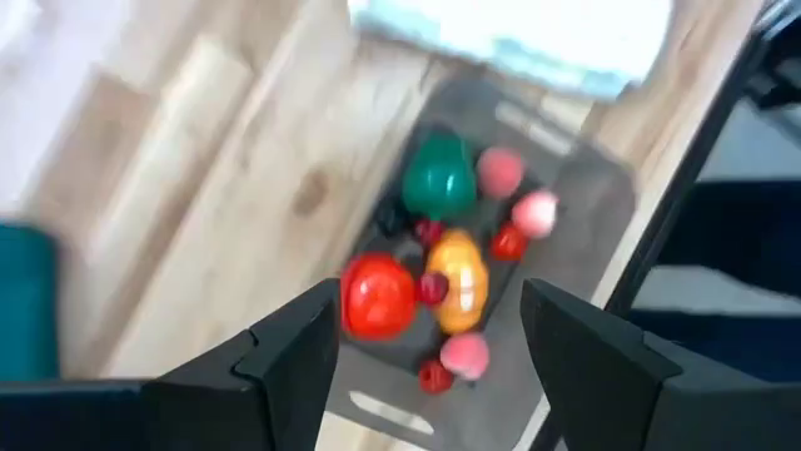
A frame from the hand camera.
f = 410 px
side shift to align with the green cloth at (x=29, y=262) - Left 23.5 cm
distance camera to the green cloth at (x=29, y=262) - 24.0 cm
